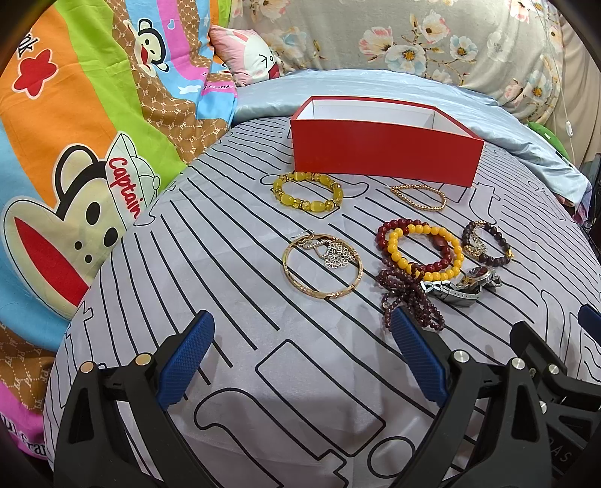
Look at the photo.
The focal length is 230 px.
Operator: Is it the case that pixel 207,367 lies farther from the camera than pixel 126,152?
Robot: Nope.
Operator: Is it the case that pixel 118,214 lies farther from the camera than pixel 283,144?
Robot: Nope.
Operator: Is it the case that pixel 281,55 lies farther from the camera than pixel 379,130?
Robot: Yep.
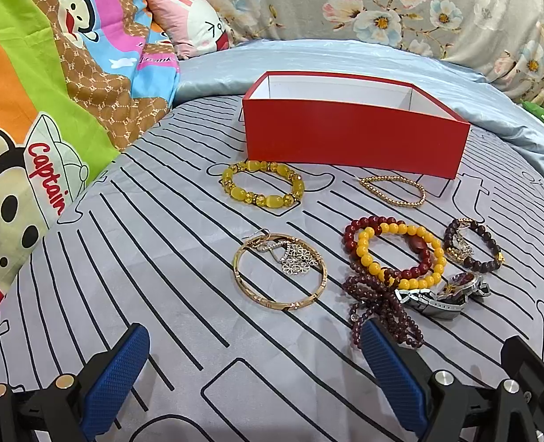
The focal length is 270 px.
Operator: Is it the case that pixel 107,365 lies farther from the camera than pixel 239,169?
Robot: Nope.
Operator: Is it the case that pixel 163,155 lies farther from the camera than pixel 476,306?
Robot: Yep.
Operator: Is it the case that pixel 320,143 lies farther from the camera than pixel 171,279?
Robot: Yep.
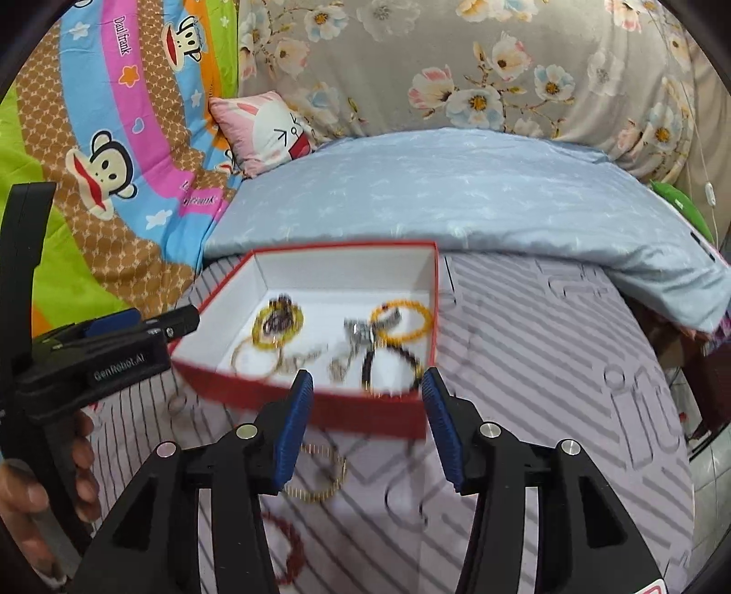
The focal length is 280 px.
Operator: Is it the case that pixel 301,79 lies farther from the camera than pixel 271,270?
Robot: Yep.
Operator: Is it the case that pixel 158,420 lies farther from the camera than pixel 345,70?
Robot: Nope.
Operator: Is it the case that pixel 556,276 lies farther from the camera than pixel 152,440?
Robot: Yep.
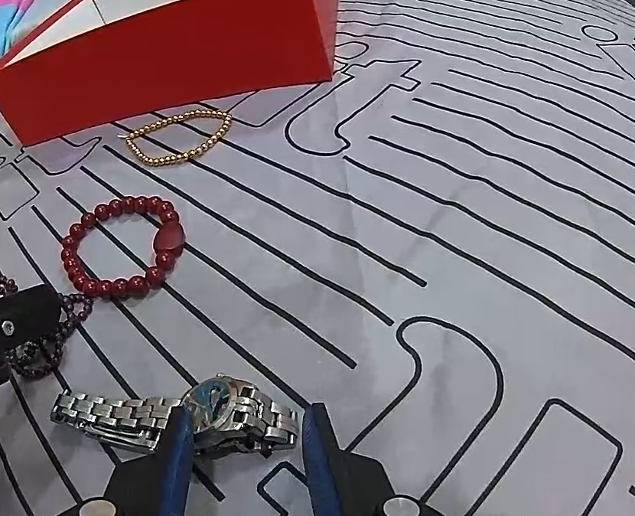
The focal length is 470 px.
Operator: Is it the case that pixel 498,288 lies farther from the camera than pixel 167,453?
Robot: Yep.
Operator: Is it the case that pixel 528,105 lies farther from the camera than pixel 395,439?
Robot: Yep.
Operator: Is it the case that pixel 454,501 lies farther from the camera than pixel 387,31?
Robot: Nope.
